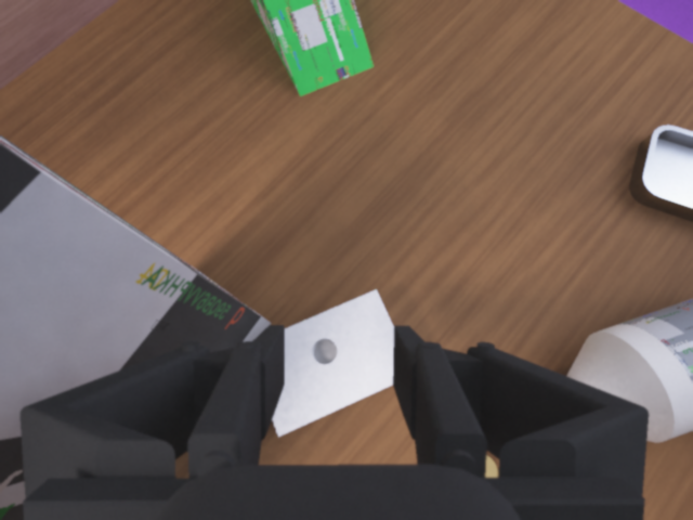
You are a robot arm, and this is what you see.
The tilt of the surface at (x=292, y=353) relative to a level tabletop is 0 degrees.
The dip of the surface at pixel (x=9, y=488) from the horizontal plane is 90 degrees.
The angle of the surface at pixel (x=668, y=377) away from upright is 85 degrees.
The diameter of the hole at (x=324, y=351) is 1.5 cm.
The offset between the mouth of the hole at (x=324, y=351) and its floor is 1.1 cm.
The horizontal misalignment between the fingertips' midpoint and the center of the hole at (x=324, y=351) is 1.4 cm.
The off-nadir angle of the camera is 16 degrees.
